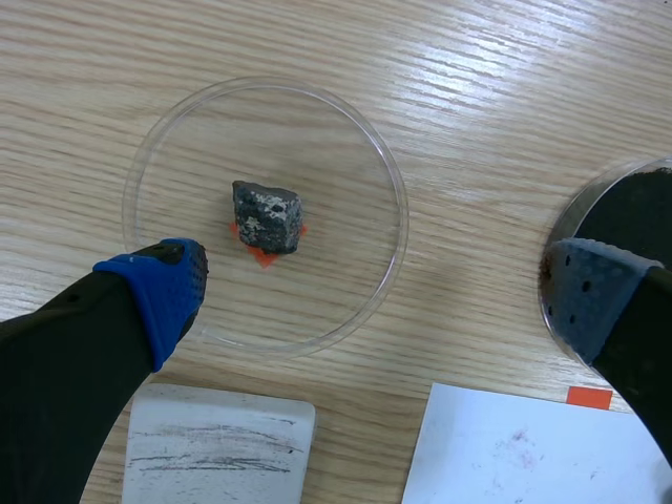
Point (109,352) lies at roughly 7.6 centimeters from the camera.
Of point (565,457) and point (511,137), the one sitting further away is point (565,457).
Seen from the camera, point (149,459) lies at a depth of 14.1 centimeters.
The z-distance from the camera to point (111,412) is 7.9 centimeters.
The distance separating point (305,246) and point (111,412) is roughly 8.4 centimeters.
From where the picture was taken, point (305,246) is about 14.8 centimeters away.
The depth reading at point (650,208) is 15.5 centimeters.
